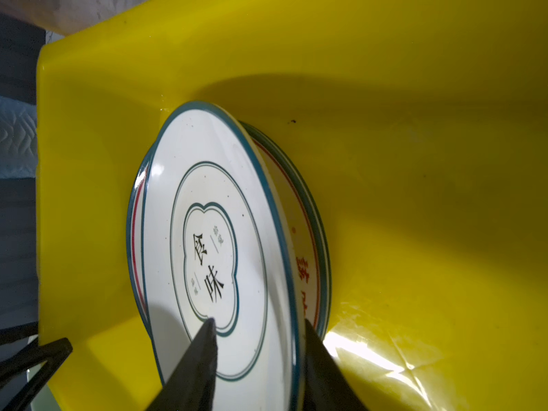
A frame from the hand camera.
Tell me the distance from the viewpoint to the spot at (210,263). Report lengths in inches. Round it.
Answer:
6 inches
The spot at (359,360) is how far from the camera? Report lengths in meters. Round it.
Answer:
0.15 meters
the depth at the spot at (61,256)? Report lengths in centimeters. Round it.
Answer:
18 centimeters
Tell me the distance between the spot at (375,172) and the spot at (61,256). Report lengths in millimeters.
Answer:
245 millimeters
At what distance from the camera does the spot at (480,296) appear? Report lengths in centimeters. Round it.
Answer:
12 centimeters
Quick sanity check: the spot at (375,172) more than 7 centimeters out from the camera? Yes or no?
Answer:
yes
